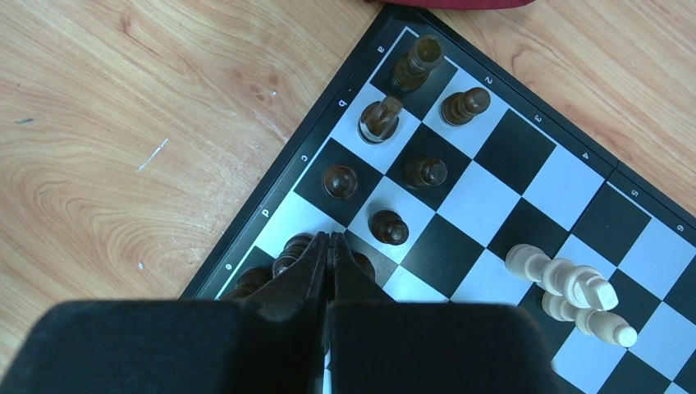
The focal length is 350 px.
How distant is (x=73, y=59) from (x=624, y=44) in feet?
0.951

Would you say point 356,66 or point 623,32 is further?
point 623,32

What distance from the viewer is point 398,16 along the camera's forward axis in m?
0.168

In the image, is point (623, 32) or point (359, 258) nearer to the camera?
point (359, 258)

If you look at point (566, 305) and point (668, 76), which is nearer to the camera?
point (566, 305)

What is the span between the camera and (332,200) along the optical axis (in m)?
0.170

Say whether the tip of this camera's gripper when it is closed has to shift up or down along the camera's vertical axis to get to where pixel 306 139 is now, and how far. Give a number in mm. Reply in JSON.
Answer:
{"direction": "up", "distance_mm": 46}

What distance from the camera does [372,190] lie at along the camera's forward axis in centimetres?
17.1

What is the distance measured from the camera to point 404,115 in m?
0.170

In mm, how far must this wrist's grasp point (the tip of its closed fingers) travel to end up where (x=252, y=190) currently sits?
59

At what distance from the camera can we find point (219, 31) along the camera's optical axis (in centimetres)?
17.8

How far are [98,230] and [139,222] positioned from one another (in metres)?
0.021

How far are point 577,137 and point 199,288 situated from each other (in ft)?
0.661

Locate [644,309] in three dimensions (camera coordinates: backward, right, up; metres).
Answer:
(-0.183, 0.157, -0.060)

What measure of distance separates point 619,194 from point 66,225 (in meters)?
0.284

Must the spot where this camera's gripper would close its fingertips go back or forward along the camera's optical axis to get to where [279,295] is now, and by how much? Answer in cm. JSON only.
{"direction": "back", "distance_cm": 6.9}

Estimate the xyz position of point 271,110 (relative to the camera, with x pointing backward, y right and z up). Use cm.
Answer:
(-18.2, -3.8, 4.4)

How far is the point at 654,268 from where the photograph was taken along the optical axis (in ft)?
0.599

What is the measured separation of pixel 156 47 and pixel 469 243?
18.6 cm

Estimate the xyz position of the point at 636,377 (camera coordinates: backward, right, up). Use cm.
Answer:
(-18.5, 15.4, -9.6)

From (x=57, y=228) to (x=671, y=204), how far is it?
0.317m

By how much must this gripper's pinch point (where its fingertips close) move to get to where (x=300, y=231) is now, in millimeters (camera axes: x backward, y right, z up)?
(-20, -15, 2)

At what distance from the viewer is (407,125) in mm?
170

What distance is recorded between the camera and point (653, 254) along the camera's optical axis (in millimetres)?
182

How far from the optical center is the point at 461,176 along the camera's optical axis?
173 millimetres
